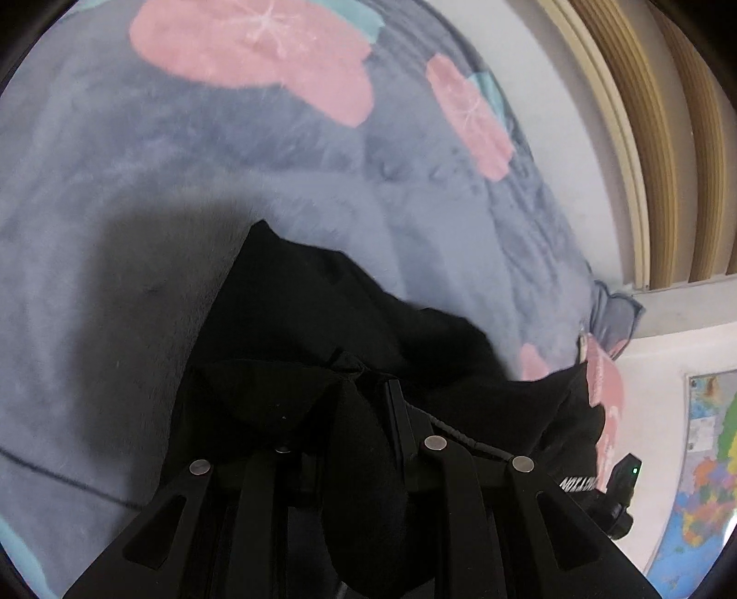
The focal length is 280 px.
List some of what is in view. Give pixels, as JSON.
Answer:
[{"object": "black hoodie", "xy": [323, 323]}]

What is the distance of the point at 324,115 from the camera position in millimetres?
164

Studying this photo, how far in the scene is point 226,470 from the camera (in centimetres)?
6.7

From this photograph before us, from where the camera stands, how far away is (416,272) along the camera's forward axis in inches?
8.14

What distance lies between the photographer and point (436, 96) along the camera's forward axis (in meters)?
0.261

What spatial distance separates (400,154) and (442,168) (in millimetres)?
60

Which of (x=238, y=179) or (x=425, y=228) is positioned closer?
(x=238, y=179)

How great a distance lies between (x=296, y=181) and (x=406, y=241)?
92 mm

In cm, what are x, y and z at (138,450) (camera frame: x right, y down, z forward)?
(-9.1, 5.5, 7.9)

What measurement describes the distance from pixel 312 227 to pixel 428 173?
148 millimetres

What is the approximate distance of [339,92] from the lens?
0.174 m

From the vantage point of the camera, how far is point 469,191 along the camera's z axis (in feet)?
0.938

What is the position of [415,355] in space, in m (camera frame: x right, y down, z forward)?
(0.032, 0.026, 0.174)

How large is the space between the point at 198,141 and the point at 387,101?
0.178 m

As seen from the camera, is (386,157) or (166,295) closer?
(166,295)

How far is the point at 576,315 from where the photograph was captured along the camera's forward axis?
1.933ft

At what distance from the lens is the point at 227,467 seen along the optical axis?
68 millimetres

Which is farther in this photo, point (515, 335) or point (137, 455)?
point (515, 335)
